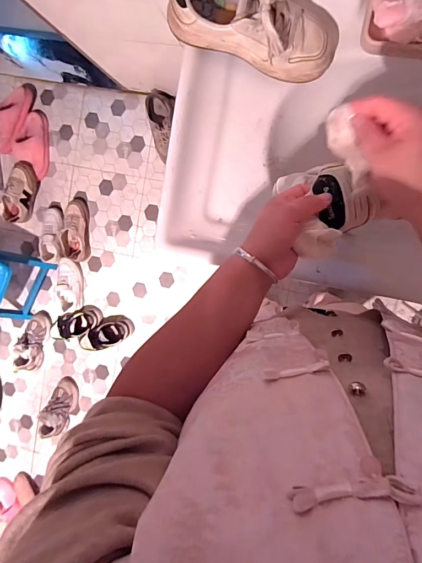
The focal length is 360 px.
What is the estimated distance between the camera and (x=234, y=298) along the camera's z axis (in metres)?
0.348

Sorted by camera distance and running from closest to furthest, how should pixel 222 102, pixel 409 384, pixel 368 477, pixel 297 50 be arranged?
1. pixel 368 477
2. pixel 409 384
3. pixel 297 50
4. pixel 222 102

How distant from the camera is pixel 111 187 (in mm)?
1369

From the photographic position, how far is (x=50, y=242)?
1.380 meters

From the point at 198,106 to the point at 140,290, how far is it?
949mm

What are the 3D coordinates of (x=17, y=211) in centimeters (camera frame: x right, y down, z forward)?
(-74.2, -27.8, 140.8)

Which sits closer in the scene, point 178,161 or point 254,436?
point 254,436

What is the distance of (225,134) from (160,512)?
512 millimetres

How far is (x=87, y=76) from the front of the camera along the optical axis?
133.5 cm

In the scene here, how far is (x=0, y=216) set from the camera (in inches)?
59.14

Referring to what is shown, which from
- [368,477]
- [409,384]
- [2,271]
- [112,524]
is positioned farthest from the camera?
[2,271]

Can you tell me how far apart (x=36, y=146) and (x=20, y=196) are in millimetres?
203

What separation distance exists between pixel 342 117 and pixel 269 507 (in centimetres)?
30.7

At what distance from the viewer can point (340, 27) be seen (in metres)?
0.493

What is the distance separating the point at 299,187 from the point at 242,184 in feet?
0.628

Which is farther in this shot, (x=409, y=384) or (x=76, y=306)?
(x=76, y=306)

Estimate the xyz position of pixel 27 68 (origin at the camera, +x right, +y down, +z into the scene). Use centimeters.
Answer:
(-71.9, -84.7, 138.6)

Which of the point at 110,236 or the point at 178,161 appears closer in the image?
the point at 178,161

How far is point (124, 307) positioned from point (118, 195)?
0.431m

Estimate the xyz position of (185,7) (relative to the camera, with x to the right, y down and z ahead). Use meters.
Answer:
(-0.031, -0.351, 0.429)

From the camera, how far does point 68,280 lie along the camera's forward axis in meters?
1.406

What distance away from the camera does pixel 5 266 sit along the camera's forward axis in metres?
1.340

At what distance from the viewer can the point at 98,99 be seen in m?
1.335
